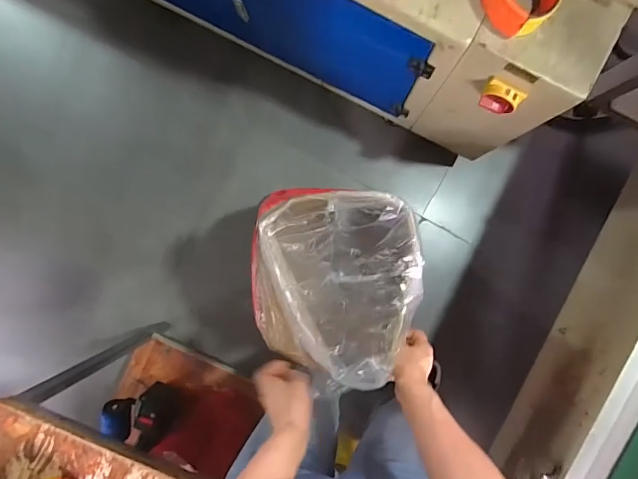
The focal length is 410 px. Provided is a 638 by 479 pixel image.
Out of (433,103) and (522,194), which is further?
(522,194)

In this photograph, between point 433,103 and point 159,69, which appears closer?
point 433,103

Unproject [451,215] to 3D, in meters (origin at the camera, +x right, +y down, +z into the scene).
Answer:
(0.427, -0.070, 1.291)

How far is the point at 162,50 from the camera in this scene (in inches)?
52.34

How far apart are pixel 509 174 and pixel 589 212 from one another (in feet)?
0.95

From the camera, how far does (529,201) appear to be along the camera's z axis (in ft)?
4.04

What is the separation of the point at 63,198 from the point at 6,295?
1.301 ft

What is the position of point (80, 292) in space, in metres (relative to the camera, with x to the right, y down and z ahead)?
(-0.867, 0.204, 1.517)

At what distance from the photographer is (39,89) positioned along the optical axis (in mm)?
1344

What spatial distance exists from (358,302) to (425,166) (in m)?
0.84

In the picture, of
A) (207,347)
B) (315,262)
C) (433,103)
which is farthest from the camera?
(207,347)

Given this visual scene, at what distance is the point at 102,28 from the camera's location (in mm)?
1303

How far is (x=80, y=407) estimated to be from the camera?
1262mm

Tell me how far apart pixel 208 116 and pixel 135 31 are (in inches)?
12.04

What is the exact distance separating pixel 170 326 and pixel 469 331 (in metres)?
0.98

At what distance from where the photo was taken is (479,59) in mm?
805

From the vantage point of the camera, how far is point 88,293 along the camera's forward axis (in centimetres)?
151.9

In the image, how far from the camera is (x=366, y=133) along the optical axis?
128.0 cm

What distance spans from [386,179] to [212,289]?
2.185 feet

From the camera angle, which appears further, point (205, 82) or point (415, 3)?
point (205, 82)

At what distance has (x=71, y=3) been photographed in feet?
4.13

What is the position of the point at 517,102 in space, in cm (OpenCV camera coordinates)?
(34.3, -23.2, 71.0)

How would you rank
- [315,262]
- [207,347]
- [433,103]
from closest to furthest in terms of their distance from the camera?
[315,262] → [433,103] → [207,347]
